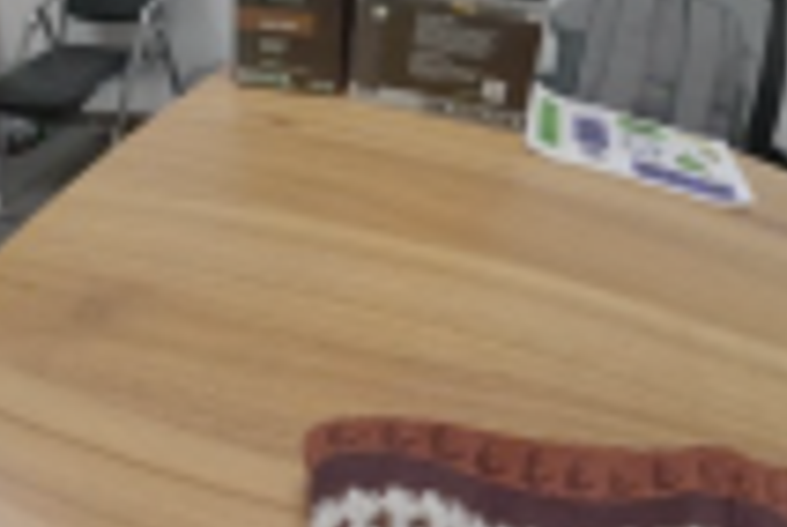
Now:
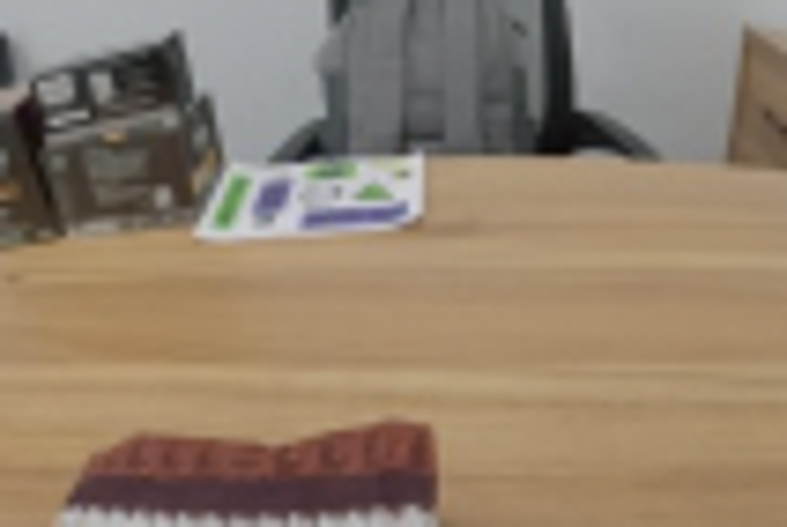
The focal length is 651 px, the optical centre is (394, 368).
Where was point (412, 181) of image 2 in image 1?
[724, 166]
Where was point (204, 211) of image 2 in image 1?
[527, 121]
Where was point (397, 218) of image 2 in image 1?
[727, 198]
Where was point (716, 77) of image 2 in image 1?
out of view
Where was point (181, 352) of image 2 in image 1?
[553, 263]
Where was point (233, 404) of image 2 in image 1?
[636, 337]
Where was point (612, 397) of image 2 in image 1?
out of view
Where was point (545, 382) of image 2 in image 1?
out of view
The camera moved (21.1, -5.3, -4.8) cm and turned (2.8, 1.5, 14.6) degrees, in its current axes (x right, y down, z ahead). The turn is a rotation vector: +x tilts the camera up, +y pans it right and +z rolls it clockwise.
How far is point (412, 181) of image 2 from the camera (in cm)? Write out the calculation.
In image 1: (724, 166)
Lens distortion: too large to triangulate
Depth ≈ 56.7 cm
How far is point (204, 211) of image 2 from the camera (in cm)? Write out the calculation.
In image 1: (527, 121)
Lens distortion: too large to triangulate
Depth ≈ 55.1 cm
